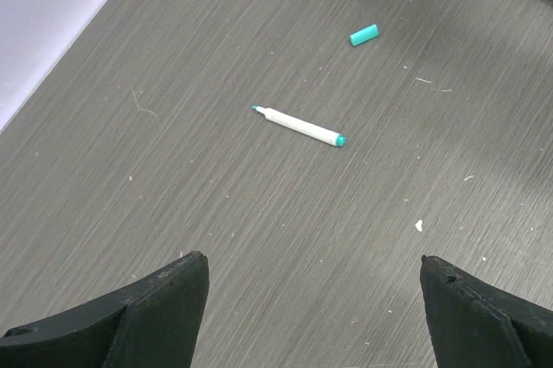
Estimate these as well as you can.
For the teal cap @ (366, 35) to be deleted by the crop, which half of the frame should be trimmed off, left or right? Right.
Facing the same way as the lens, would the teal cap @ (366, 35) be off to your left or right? Right.
